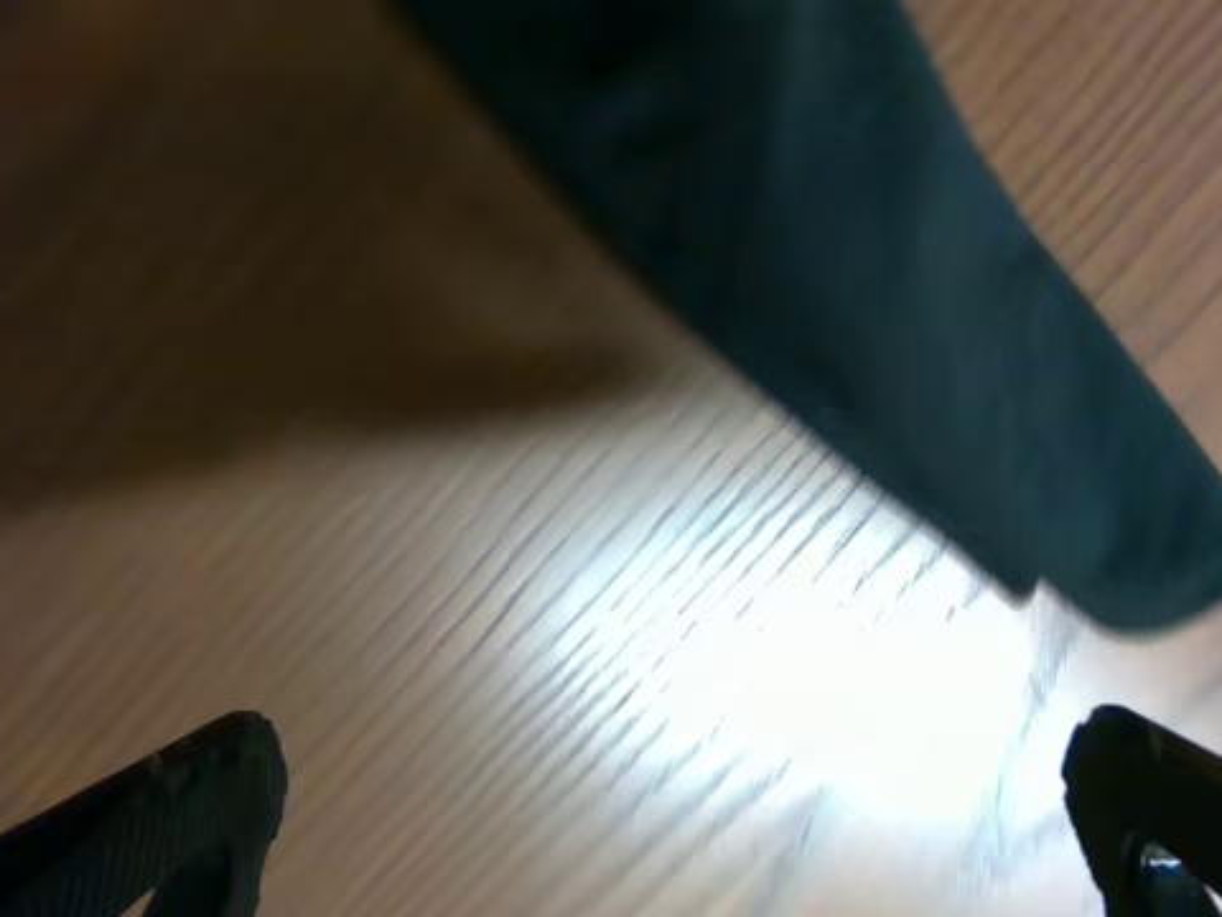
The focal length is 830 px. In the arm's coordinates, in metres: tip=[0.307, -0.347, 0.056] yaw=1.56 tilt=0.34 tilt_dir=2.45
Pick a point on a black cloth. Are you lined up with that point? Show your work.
Black cloth: at (742, 128)
Where the gripper would land: (601, 578)
Offset right in the picture ~ 0.024 m
Offset up in the picture ~ 0.080 m
Picture right, in the arm's axes = (cos(yaw), sin(yaw)) = (cos(1.56), sin(1.56)) = (0.011, 1.000)
Picture up, in the arm's axes = (-sin(yaw), cos(yaw)) = (-1.000, 0.011)
Move = offset right * picture right + offset up * picture up = 0.024 * (0.011, 1.000) + 0.080 * (-1.000, 0.011) = (-0.080, 0.025) m
Goal = tip + move = (0.307, -0.347) + (-0.080, 0.025) = (0.227, -0.322) m
Length of the move = sqrt((-0.080)**2 + 0.025**2) = 0.084 m
Lined up (within 0.02 m)? 0.084 >= 0.02, so no
